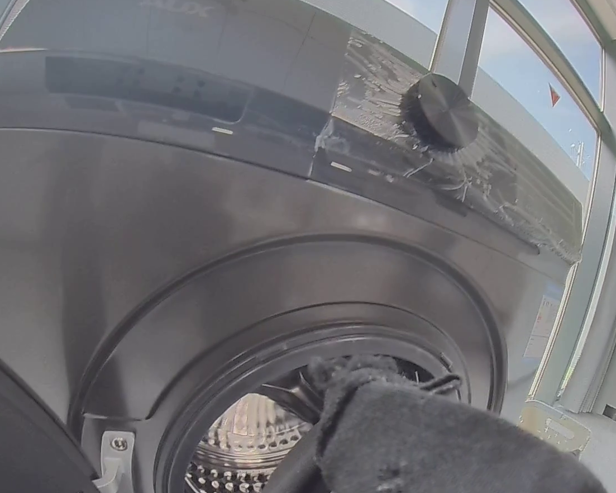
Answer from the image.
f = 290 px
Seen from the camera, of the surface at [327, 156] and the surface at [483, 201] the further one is the surface at [483, 201].
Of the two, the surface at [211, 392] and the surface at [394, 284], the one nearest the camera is the surface at [211, 392].
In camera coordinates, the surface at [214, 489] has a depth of 28.6 centimetres.
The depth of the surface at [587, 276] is 129.7 centimetres.
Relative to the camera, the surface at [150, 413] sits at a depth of 17.0 centimetres.
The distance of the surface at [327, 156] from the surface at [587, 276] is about 205.6 centimetres.
